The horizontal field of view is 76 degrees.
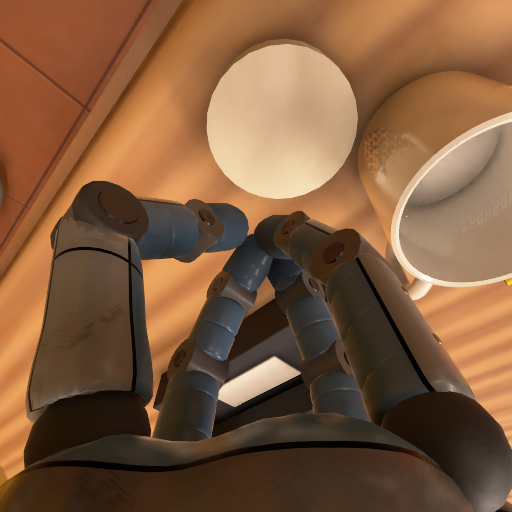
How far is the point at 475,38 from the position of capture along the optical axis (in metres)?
0.191

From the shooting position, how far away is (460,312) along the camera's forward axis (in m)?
0.337

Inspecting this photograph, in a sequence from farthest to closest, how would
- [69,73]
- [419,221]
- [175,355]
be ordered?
[69,73]
[419,221]
[175,355]

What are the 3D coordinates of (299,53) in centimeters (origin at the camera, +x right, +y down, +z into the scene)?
(2.3, -10.5, 17.1)

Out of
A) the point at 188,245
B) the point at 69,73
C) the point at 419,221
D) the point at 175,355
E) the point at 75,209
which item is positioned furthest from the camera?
the point at 69,73

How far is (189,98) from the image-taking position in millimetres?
214

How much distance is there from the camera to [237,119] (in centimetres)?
18.8

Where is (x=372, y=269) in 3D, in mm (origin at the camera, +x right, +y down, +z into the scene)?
(24, 3, 67)

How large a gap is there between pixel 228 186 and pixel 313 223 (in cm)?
16.9

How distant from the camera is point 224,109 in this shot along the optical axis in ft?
0.613

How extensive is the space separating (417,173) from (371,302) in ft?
0.367

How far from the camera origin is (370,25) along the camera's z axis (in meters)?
0.188

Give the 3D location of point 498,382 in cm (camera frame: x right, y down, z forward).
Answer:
(30.9, 16.1, 41.7)

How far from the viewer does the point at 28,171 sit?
41.24 inches

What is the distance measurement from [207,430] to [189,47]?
0.207 metres

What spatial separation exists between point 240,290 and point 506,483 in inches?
3.41

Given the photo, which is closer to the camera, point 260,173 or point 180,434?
point 180,434

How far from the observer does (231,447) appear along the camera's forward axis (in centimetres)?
3.4

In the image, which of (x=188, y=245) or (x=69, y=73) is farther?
(x=69, y=73)

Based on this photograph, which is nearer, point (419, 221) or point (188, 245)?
point (188, 245)

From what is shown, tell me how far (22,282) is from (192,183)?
0.214 meters

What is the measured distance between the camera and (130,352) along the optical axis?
5.0 cm

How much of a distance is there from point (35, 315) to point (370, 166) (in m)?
0.365
